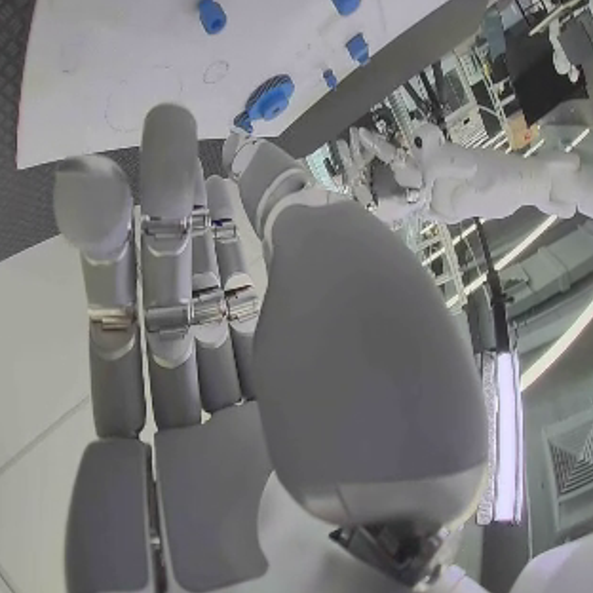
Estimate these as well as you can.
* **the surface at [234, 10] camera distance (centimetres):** 12.0
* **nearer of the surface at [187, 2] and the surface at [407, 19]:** surface at [187, 2]
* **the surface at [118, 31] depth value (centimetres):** 8.5
